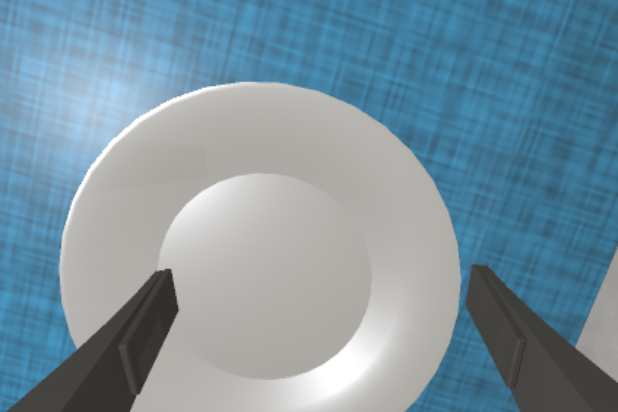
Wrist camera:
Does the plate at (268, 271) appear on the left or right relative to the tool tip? Left
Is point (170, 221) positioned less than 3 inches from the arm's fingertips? No
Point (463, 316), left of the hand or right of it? Right
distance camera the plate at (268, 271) 10.7 inches
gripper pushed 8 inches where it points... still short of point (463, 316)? No
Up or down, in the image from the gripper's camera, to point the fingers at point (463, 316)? Down
